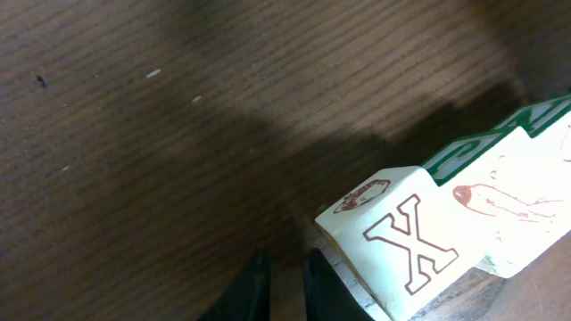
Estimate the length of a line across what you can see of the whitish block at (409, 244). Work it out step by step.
Actual size ≈ 3.5 cm
Opposite edges: (361, 184), (444, 288)
Apparent size = √((444 - 361)² + (288 - 184)²) = 133 px
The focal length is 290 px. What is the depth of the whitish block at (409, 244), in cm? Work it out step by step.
Depth = focal length × actual size / apparent size = 290 × 3.5 / 133 = 7.6 cm
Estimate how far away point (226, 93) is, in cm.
10.4
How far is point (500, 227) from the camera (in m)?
0.079
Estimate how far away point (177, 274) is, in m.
0.098
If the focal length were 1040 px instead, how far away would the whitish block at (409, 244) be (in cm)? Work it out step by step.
Depth = focal length × actual size / apparent size = 1040 × 3.5 / 133 = 27.4 cm
